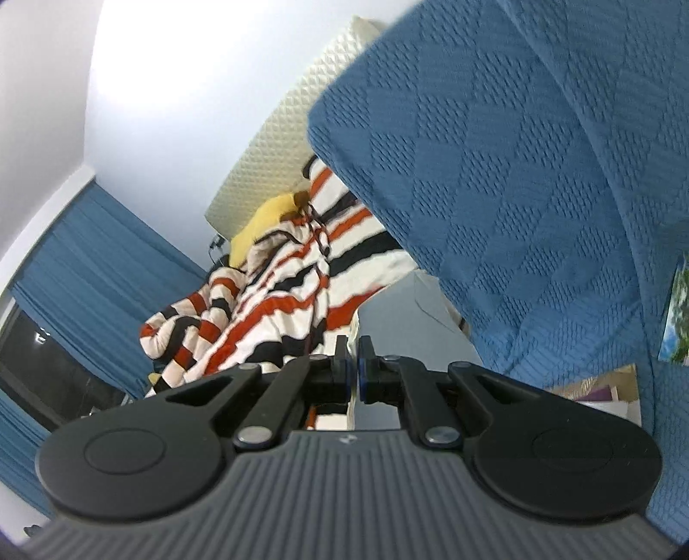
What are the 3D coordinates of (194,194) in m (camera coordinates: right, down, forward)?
(-1.134, -0.531, 2.123)

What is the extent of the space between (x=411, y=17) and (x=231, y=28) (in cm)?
146.1

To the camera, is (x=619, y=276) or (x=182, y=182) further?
(x=182, y=182)

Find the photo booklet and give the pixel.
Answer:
(676,319)

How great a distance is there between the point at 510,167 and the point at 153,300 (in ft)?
9.637

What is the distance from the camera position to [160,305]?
2.519 m

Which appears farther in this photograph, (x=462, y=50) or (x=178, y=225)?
(x=178, y=225)

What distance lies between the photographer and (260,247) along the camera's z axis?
4.732 feet

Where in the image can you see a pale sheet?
[414, 319]

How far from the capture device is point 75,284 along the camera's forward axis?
206.6 cm

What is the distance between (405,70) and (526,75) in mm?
137

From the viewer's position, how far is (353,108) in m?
0.386

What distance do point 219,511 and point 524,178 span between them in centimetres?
40.8

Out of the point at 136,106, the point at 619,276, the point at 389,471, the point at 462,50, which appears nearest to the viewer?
the point at 389,471

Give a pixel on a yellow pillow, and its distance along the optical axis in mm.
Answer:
[267, 216], 1586 mm

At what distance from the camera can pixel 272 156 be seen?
5.144 ft

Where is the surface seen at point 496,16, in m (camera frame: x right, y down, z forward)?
(0.141, -0.241, 0.216)

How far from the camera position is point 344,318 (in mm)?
692

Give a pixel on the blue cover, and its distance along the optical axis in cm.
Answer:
[517,194], 36.1 cm

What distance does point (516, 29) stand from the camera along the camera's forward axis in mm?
217

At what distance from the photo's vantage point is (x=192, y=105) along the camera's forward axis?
158.1 cm
